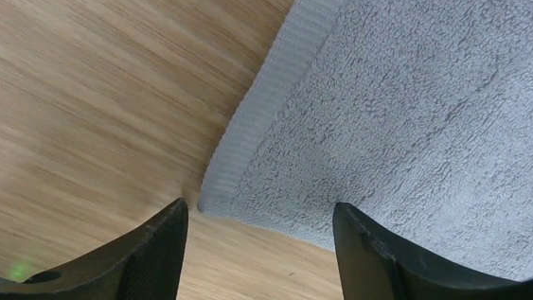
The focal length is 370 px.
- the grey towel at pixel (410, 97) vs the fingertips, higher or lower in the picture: higher
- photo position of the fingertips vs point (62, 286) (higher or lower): higher
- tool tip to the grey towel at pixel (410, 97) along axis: 2.3 cm
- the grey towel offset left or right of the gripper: right: 5.4 cm
